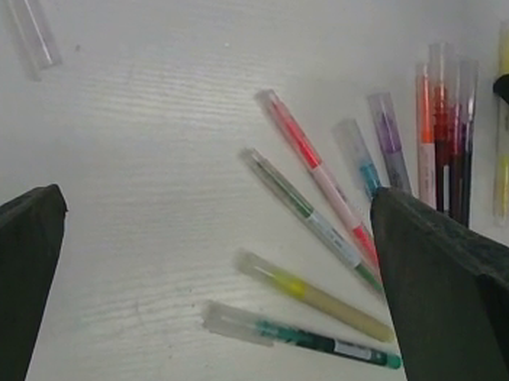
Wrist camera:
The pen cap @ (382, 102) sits 23.5 cm from the gripper's fingertips.
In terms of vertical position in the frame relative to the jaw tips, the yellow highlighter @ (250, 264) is further down.
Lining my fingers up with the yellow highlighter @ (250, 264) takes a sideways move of 1.2 cm right.
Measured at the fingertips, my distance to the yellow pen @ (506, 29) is 35.2 cm.
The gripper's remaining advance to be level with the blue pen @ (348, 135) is 13.8 cm.
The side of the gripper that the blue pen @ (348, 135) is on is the right.
